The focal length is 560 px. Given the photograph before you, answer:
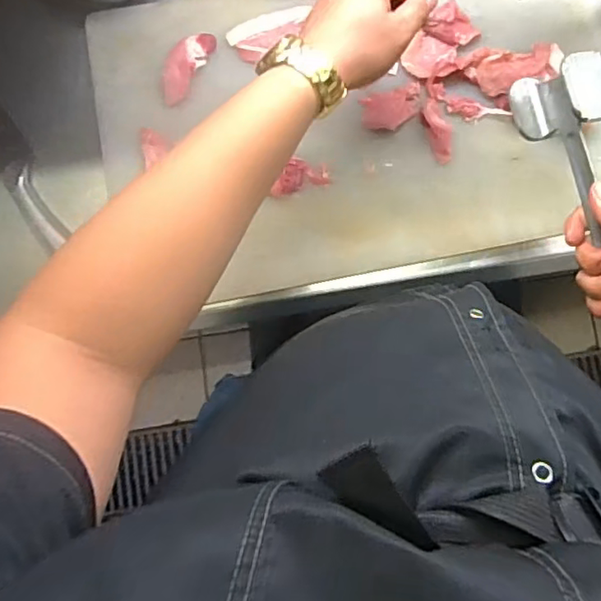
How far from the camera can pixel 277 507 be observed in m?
0.232

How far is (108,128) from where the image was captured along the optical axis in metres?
0.646

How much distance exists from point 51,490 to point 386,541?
0.155 metres

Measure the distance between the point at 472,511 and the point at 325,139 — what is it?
0.454 m

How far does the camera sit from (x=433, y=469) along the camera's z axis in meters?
0.270

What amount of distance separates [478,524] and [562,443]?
0.063 m

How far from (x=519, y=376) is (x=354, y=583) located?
5.88 inches

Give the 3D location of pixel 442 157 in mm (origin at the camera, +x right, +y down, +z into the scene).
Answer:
(161, -161, 593)

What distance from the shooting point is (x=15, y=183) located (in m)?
0.661

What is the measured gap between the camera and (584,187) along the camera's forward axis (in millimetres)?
472

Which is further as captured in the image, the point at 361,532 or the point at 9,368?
the point at 9,368

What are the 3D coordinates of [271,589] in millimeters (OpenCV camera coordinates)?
(-6, 90, 209)

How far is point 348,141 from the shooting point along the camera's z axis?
2.009 feet

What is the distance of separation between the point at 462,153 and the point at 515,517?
1.466 ft

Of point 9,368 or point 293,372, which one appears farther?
point 293,372

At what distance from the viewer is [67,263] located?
13.94 inches

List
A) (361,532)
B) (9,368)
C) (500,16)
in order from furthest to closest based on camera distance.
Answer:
(500,16) → (9,368) → (361,532)

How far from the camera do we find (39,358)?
1.114 ft

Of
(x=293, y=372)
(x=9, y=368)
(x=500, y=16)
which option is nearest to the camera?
(x=9, y=368)

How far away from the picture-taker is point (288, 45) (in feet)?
1.370

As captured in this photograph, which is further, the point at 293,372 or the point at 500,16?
the point at 500,16

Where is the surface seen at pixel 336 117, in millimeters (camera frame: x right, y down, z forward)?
(43, -208, 610)

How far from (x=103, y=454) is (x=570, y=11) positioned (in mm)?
629
